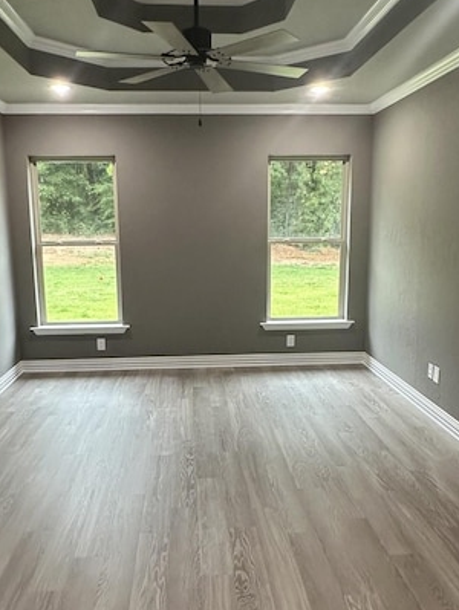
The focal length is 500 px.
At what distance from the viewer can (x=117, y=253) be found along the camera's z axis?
502 centimetres

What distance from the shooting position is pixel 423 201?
3.99 metres

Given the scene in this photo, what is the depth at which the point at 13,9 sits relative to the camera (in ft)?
10.1

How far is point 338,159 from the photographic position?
201 inches

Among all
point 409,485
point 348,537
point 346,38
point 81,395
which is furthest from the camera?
point 81,395

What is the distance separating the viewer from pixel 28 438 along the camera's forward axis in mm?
3611

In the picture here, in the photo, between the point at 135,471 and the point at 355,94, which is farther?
the point at 355,94

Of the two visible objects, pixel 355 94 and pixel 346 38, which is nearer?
pixel 346 38

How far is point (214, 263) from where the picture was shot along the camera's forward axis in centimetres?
511

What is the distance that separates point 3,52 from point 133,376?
299 cm

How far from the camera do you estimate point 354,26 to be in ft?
11.4

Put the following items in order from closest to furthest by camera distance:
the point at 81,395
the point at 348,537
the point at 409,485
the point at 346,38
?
the point at 348,537
the point at 409,485
the point at 346,38
the point at 81,395

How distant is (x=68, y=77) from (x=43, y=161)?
1.21 metres

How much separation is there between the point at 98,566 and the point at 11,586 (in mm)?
366

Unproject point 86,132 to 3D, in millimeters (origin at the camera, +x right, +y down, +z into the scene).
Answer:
(-1389, -1662, 4784)

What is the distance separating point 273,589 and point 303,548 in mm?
321

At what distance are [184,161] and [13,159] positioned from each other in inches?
64.7

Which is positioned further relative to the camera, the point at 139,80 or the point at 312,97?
the point at 312,97

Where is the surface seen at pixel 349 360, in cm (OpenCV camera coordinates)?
(128, 60, 536)

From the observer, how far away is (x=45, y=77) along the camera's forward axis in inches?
150

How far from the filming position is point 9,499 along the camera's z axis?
279 cm

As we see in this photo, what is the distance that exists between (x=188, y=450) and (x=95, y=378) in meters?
1.90

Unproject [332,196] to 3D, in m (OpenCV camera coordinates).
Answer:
(1.06, -1.12, 5.18)
